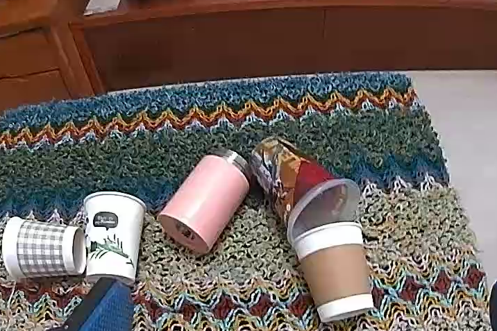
With the camera unmoved, the horizontal direction the paper cup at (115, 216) must move in to be centred is right.
To reach the pink tumbler, the paper cup would have to move horizontally in the image, toward the right.
